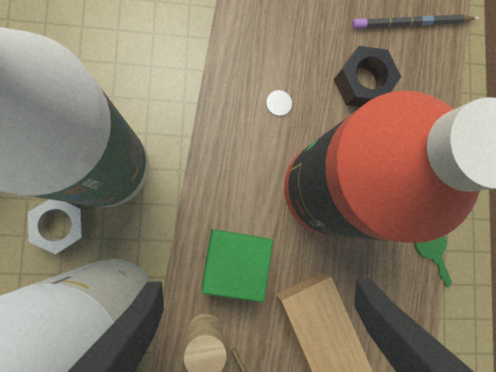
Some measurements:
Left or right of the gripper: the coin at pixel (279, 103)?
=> right
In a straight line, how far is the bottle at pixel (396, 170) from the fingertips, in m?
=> 0.07 m
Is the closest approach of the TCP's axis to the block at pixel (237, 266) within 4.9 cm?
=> yes
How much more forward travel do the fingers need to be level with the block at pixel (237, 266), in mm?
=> 87 mm
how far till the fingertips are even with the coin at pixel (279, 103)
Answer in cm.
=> 17 cm
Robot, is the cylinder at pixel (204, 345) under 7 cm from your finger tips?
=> no
